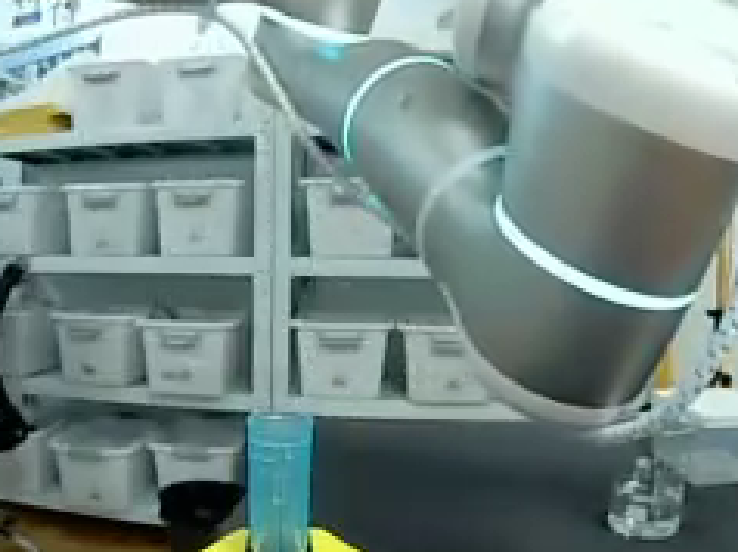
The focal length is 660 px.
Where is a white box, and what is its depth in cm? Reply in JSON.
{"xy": [203, 212], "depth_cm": 198.7}
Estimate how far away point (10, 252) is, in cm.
208.8
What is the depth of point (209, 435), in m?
2.184
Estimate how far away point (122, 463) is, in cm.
202.4
